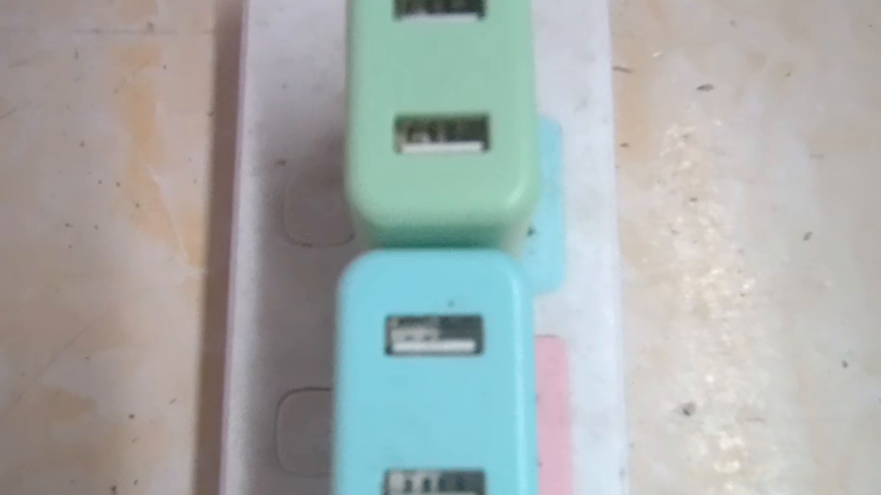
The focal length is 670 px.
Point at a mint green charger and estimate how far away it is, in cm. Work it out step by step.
Pixel: (439, 83)
Edge pixels: (347, 92), (535, 92)
Apparent size = 535 - 347 = 188 px
Real size: about 2.5 cm
Distance from the camera = focal length * real size / apparent size = 670 * 2.5 / 188 = 8.9 cm
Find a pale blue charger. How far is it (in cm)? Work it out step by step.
Pixel: (434, 424)
Edge pixels: (334, 424), (535, 421)
Apparent size = sqrt((535 - 334)^2 + (424 - 421)^2) = 201 px
Real size: about 2.5 cm
Distance from the camera = focal length * real size / apparent size = 670 * 2.5 / 201 = 8.3 cm
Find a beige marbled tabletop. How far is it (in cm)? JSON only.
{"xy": [864, 342], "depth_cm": 15.9}
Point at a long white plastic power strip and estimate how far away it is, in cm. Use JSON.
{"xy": [269, 300], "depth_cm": 13.1}
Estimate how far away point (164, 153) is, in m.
0.168
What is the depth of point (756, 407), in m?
0.157
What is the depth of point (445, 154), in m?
0.089
